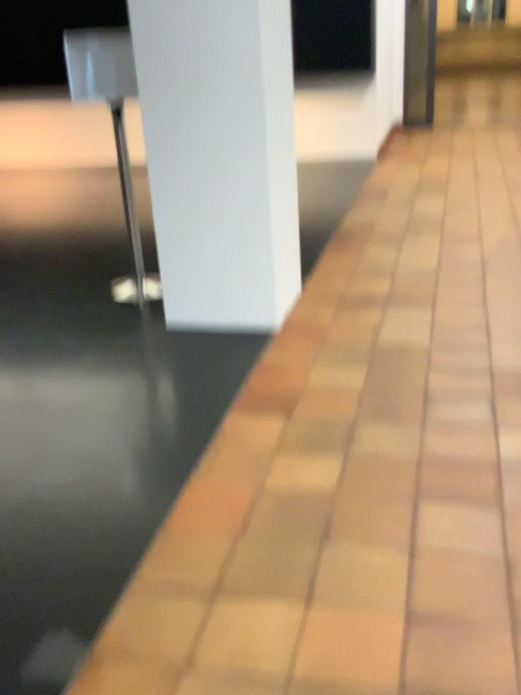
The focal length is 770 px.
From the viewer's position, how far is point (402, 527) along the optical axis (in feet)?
7.55

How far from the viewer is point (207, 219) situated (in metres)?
3.59

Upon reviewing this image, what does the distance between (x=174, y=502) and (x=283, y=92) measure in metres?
2.20

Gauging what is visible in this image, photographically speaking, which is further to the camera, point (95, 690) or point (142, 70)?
point (142, 70)

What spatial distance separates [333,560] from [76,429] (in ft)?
4.45

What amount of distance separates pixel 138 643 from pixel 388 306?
2684 mm

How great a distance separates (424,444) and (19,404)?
5.80 feet

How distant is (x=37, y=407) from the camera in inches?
132

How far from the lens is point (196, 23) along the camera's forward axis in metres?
3.26

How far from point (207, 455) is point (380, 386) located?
87 centimetres

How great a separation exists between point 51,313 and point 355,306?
1788mm

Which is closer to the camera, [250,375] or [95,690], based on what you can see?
[95,690]

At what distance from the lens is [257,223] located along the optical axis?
3.53 metres

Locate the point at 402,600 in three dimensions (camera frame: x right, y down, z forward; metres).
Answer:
(0.37, 0.66, 2.00)

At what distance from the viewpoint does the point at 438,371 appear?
3.37m

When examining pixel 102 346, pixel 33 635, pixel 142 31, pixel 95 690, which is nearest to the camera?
pixel 95 690

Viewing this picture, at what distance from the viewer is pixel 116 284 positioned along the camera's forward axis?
4.80 meters

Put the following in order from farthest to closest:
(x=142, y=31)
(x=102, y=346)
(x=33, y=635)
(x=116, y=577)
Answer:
(x=102, y=346) → (x=142, y=31) → (x=116, y=577) → (x=33, y=635)

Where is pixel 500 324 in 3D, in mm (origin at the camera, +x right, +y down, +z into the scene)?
(1219, -117, 3872)

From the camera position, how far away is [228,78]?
3.32 m

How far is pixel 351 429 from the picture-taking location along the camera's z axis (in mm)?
2929

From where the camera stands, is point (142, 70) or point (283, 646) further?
point (142, 70)

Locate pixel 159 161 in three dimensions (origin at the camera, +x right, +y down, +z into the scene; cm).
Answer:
(-46, -86, 355)
